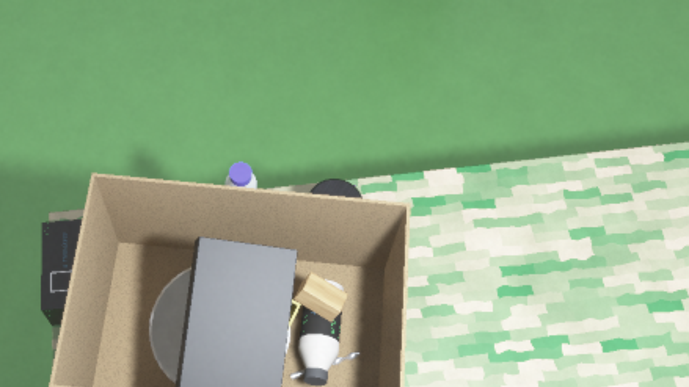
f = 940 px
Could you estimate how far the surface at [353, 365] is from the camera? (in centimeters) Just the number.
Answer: 125.2
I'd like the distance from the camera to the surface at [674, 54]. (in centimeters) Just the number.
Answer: 224.0
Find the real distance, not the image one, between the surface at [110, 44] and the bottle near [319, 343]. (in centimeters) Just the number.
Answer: 119.8
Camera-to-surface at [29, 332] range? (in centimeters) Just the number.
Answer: 184.0
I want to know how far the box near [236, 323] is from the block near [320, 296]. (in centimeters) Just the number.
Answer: 16.0
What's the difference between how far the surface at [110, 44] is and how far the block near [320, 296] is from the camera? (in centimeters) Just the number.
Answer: 94.4
